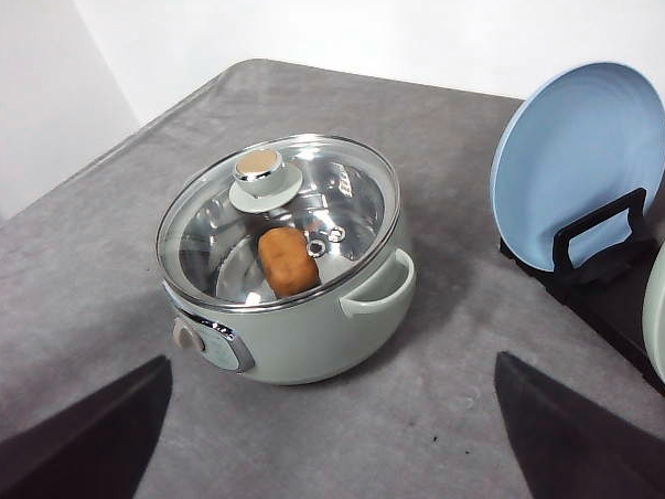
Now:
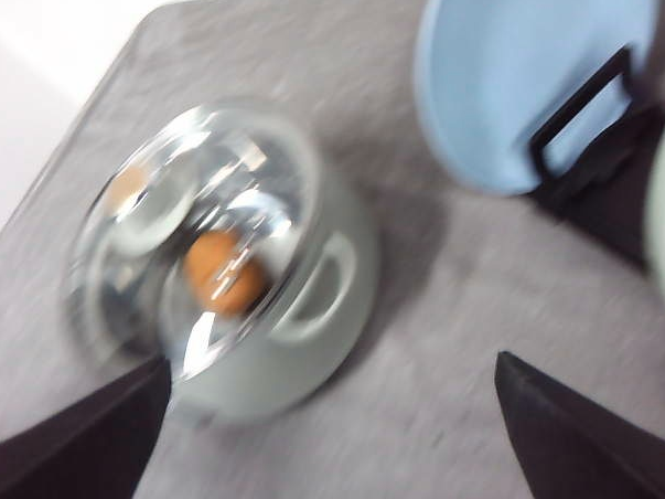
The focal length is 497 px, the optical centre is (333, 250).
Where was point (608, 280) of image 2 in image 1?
[594, 353]
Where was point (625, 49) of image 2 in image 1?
[643, 188]
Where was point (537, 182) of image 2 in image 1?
[555, 266]
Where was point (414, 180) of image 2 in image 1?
[450, 244]
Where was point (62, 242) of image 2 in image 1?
[115, 211]
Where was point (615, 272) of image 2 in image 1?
[601, 348]
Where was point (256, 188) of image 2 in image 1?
[330, 211]
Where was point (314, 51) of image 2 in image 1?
[385, 130]
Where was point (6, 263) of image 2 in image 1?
[52, 214]
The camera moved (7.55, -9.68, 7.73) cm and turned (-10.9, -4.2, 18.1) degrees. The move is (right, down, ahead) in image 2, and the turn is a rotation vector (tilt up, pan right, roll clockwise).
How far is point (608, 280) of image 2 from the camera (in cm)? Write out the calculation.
Match in image 1: (594, 353)
Lens distortion: small
Corrected for the turn = (594, 353) rotated by (10.9, 4.2, -18.1) degrees = (645, 166)
Shift in y = 166 − 280 = -114 px
Pixels from centre = 166 − 250 = -84 px
Depth = (focal length × move down − pixels from centre × move ahead) ÷ shift = (497 × (-9.68) − (-84) × 7.73) ÷ (-114) = (-4810.96 − (-649.32)) ÷ (-114) = -4161.64 ÷ (-114) = 36.5 cm
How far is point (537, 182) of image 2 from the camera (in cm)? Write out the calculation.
Match in image 1: (555, 266)
Lens distortion: small
Corrected for the turn = (555, 266) rotated by (10.9, 4.2, -18.1) degrees = (584, 90)
Shift in y = 90 − 182 = -92 px
Pixels from centre = 90 − 250 = -160 px
Depth = (focal length × move down − pixels from centre × move ahead) ÷ shift = (497 × (-9.68) − (-160) × 7.73) ÷ (-92) = (-4810.96 − (-1236.8)) ÷ (-92) = -3574.16 ÷ (-92) = 38.8 cm
